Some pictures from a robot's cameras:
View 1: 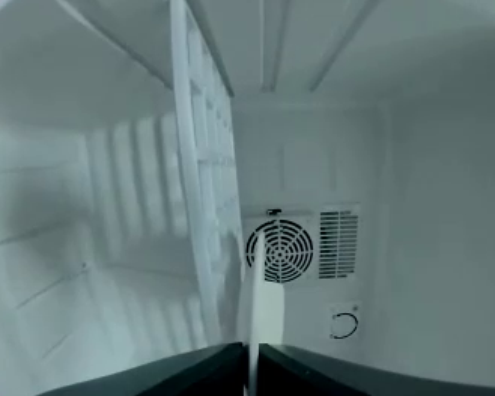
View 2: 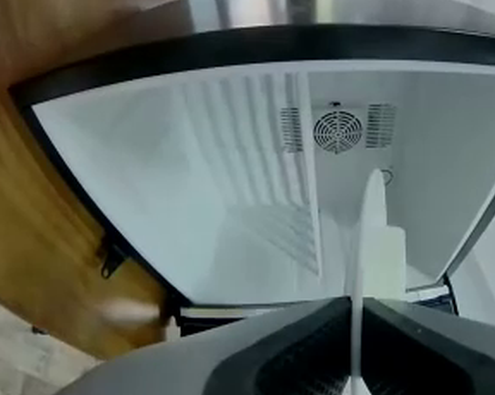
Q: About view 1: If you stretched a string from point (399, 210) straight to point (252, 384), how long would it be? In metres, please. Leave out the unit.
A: 0.248
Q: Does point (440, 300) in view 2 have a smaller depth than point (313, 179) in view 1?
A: no
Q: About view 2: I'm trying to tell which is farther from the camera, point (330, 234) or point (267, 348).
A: point (330, 234)
